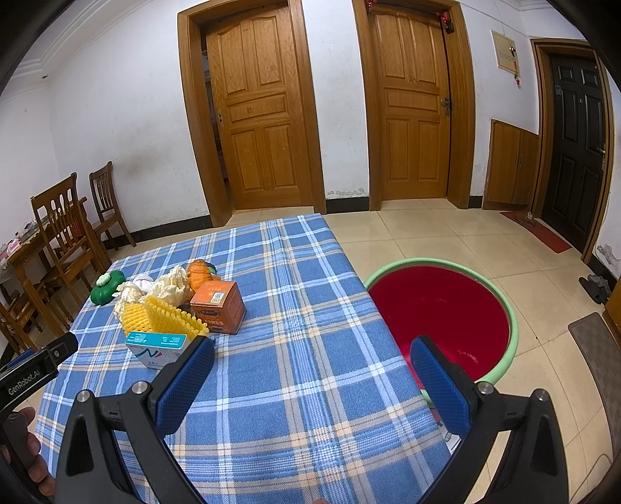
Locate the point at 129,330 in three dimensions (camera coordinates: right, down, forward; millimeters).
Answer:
(-222, 75, 222)

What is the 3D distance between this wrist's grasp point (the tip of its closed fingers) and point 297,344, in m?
0.13

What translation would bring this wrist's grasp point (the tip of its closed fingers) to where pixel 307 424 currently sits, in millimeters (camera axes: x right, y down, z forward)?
(-4, 96, 43)

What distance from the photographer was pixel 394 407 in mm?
174

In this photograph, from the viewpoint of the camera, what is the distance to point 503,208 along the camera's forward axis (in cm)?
178.0

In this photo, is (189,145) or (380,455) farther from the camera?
(189,145)

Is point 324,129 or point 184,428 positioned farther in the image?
point 324,129

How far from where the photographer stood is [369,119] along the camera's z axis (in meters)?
1.46

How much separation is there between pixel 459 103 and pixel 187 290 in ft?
7.58

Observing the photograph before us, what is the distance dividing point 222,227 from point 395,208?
1.51 metres

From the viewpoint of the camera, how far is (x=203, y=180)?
172.2 centimetres

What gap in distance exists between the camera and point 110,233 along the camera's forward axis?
1.88m

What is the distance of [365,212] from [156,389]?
1948 mm

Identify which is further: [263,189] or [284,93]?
[263,189]

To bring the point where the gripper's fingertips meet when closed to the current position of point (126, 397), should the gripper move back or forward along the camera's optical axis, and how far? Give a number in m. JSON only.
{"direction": "back", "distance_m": 0.075}

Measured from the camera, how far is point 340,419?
173 millimetres

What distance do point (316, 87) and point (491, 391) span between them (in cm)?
182.5

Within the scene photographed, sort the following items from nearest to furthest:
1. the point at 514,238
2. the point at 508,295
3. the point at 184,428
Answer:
the point at 184,428 → the point at 508,295 → the point at 514,238

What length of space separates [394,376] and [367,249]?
1.27 metres

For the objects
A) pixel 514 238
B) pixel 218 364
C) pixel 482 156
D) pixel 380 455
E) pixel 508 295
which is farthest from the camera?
pixel 482 156

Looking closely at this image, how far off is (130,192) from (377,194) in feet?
7.38

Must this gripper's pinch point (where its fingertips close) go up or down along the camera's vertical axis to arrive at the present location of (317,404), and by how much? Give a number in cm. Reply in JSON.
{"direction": "down", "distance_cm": 8.3}

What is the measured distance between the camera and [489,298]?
29.7cm

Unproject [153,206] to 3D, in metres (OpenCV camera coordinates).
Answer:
(-1.479, -0.594, 1.815)

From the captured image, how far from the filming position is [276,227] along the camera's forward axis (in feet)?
1.62

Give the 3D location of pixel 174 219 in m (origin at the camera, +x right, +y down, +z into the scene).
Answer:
(-1.270, -0.467, 1.916)

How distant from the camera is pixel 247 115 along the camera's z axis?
1666 mm
